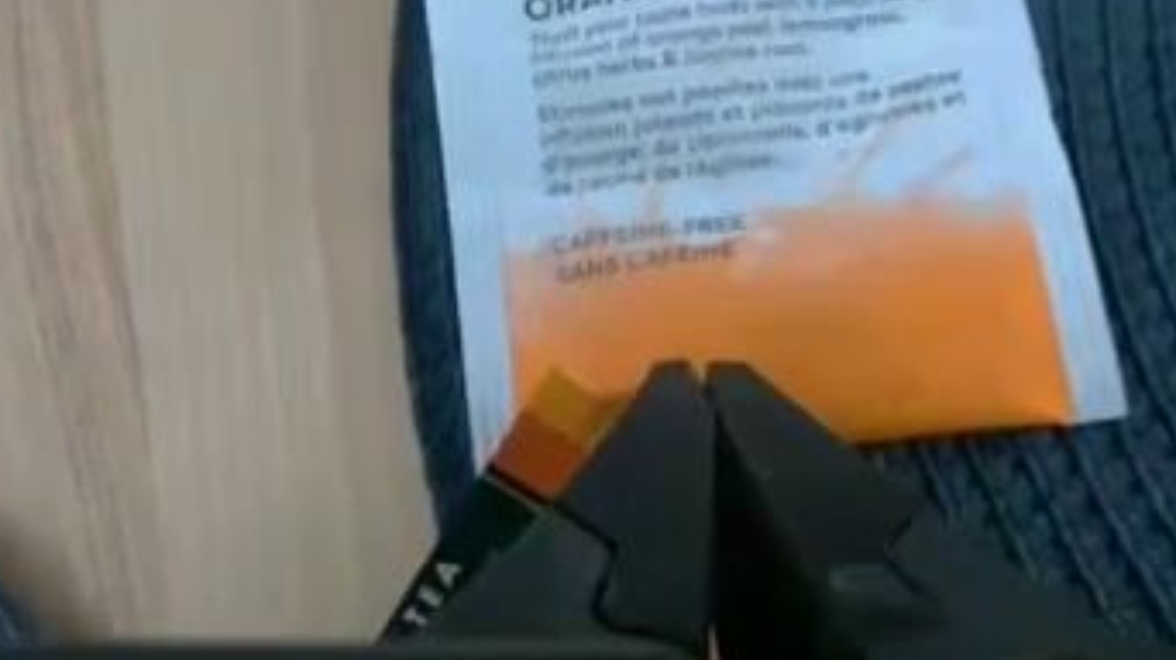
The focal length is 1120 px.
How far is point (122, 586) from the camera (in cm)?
12.2
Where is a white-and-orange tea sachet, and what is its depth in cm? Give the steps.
Pixel: (754, 91)
Opposite edges: (441, 151), (1042, 80)
Size in pixels = sqrt((1042 - 441)^2 + (151 - 80)^2) = 605 px
Real size ≈ 6.7 cm
Depth = focal length * real size / size in pixels = 1120 * 6.7 / 605 = 12.4 cm
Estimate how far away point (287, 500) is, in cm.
12.2
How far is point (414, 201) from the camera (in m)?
0.126
